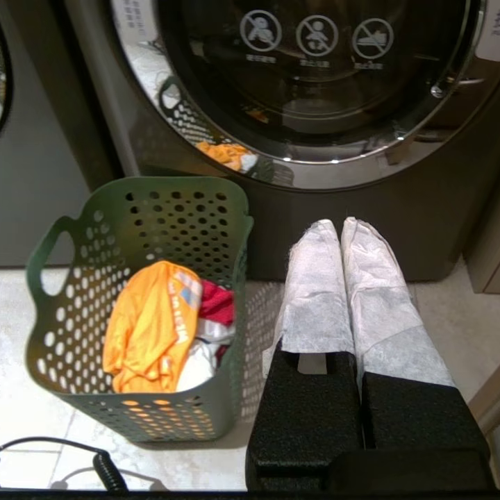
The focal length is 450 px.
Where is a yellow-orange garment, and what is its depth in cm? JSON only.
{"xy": [151, 330], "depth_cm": 74.9}
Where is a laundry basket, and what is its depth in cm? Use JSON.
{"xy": [176, 219], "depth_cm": 80.7}
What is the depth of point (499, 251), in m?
0.856
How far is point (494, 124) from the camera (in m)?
0.668
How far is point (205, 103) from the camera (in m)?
0.643
